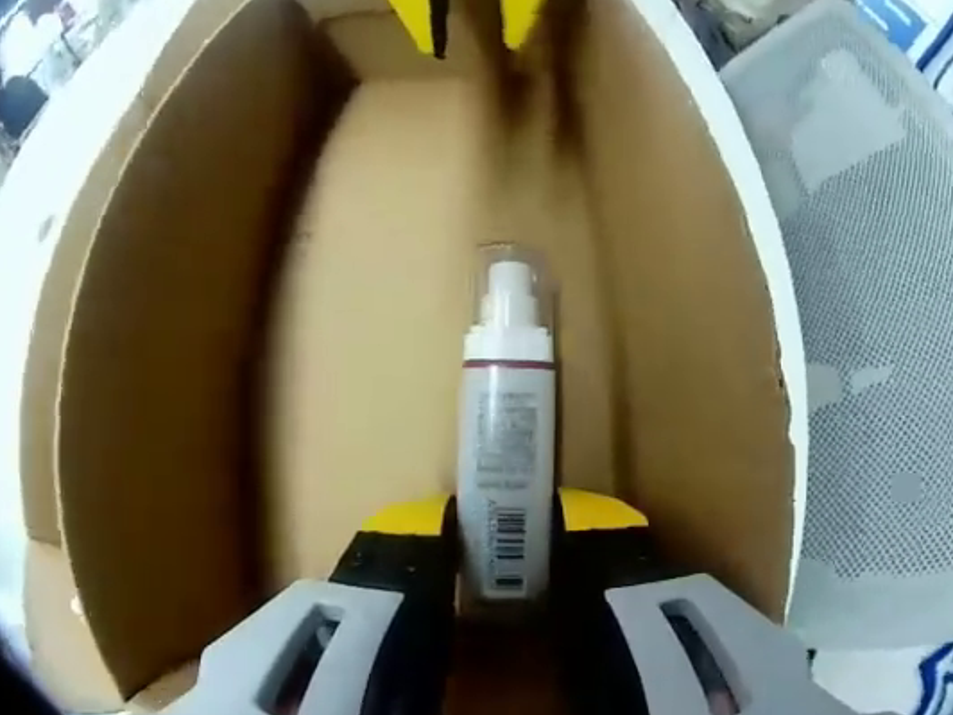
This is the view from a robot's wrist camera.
the white pump bottle seen at 506,438 measured width	1.1 inches
